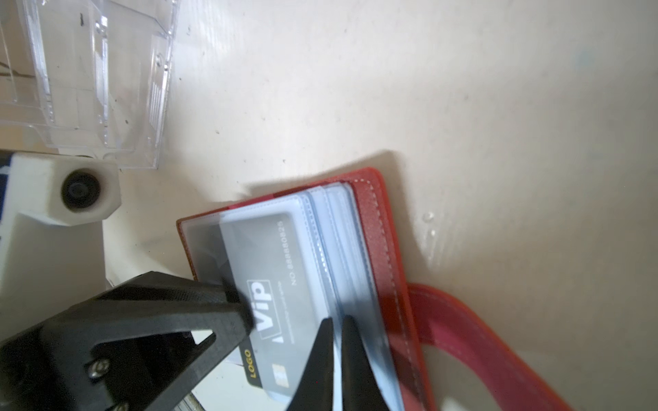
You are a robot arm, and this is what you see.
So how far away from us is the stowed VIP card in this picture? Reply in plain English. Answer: The stowed VIP card appears at a camera distance of 10.8 cm.
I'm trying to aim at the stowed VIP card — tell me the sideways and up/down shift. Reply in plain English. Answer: To face the stowed VIP card head-on, the hand should translate 3.5 cm to the left and 2.4 cm up.
